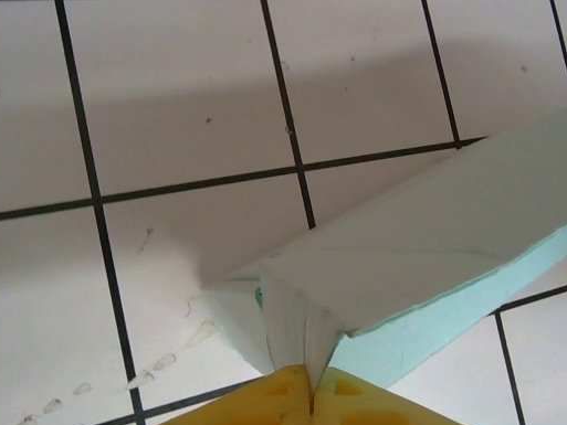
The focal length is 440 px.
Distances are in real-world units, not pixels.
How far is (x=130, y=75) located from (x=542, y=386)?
0.285 metres

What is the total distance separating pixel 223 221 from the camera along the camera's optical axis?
0.714 ft

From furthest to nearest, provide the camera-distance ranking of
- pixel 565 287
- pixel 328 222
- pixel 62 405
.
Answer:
pixel 565 287 → pixel 328 222 → pixel 62 405

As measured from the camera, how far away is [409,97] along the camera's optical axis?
0.831 ft

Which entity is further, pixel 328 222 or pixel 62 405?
pixel 328 222

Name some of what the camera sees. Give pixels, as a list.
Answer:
- paper box (447,241)

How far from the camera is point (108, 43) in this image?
8.53 inches

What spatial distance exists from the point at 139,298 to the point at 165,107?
93mm

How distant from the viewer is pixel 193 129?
220 mm

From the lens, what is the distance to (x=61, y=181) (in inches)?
7.97

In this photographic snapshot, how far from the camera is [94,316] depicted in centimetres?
19.7

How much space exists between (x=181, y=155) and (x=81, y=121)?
0.156 feet

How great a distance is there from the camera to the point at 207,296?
210 millimetres

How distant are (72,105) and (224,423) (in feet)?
0.607

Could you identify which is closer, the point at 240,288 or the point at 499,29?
the point at 240,288

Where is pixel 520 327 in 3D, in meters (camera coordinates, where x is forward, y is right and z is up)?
(0.249, 0.140, -0.068)

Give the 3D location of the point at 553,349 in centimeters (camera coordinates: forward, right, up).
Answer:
(25.2, 16.3, -8.3)

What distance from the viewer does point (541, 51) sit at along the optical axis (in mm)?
282
